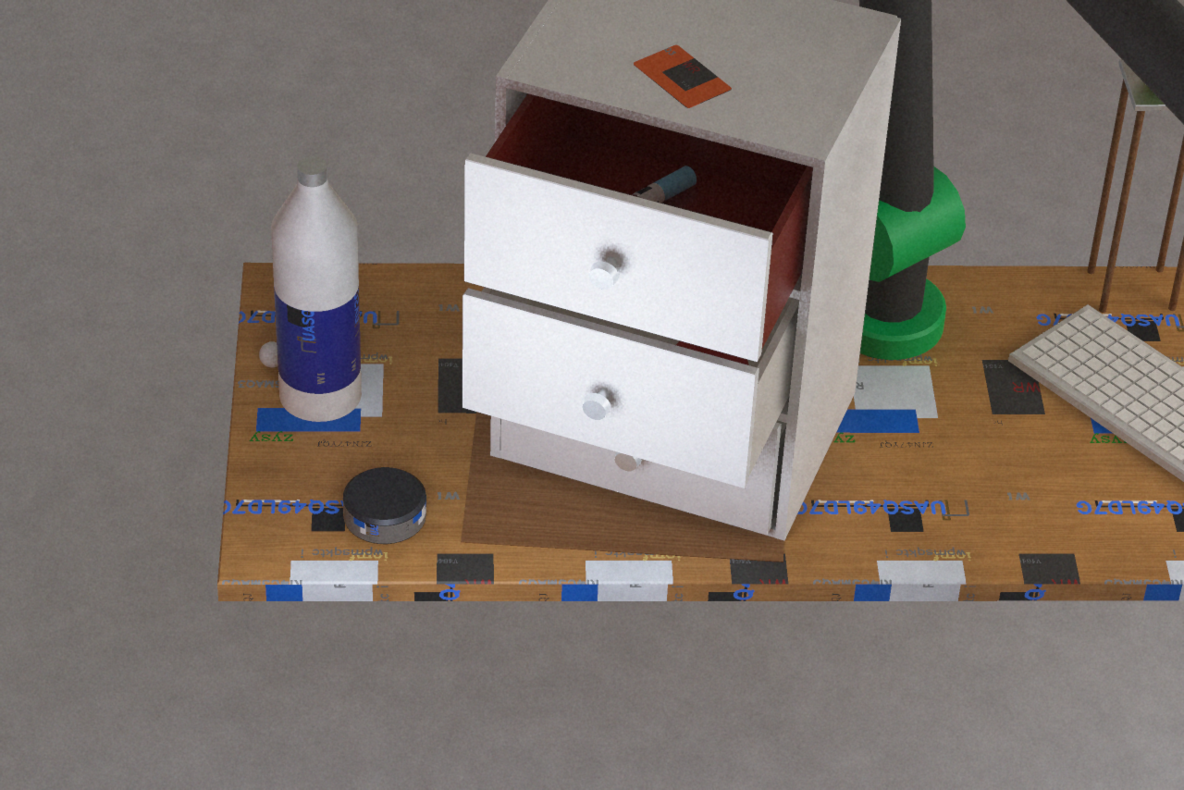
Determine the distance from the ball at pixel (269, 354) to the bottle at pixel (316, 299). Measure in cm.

18

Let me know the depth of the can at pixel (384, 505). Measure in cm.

309

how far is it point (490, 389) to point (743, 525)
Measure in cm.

32

